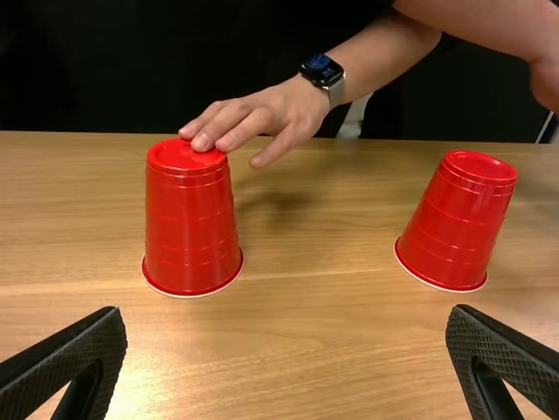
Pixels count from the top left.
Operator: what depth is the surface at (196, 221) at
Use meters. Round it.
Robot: 0.26 meters
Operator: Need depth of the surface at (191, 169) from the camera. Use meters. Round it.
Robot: 0.25 meters
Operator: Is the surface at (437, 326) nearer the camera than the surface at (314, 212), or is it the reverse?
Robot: The surface at (437, 326)
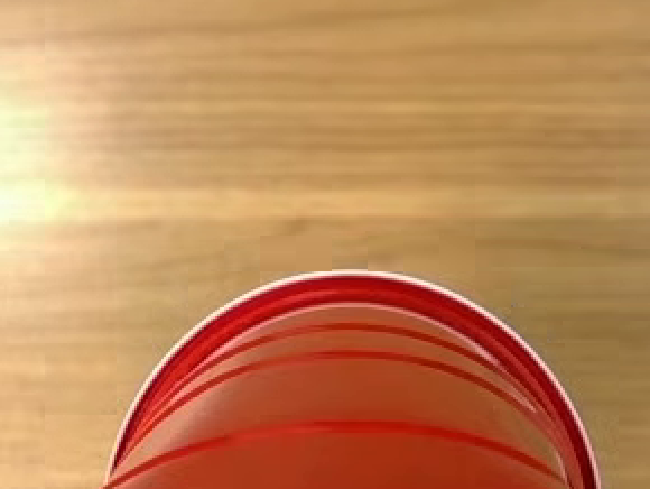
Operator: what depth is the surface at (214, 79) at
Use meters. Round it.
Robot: 0.34 meters
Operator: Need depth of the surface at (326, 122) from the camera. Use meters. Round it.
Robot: 0.33 meters
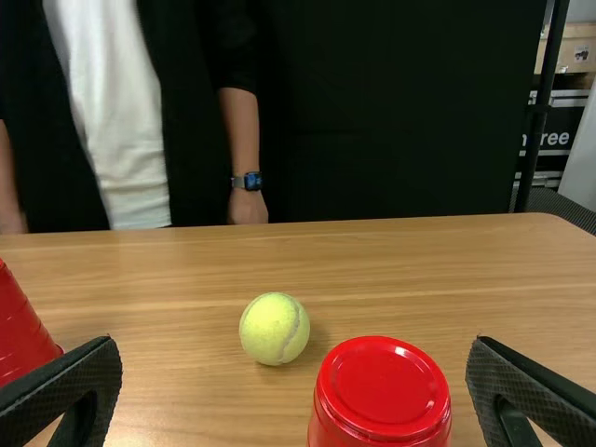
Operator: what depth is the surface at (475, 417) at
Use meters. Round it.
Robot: 0.28 meters
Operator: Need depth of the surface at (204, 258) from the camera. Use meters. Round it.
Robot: 0.53 meters
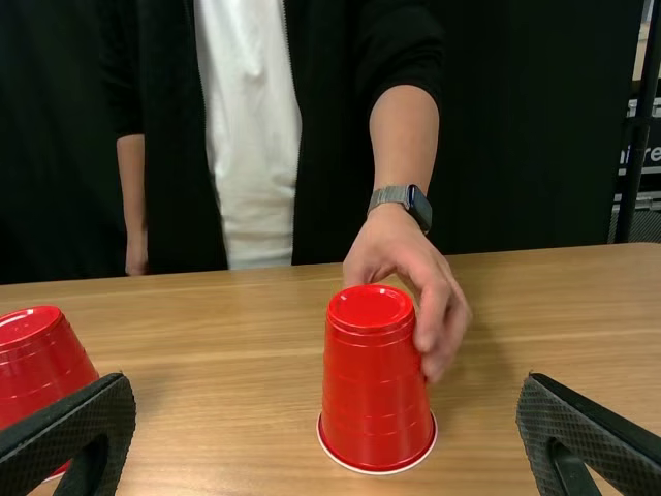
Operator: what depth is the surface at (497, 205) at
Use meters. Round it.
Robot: 0.94 meters
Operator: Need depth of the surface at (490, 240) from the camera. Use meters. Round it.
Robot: 0.97 meters
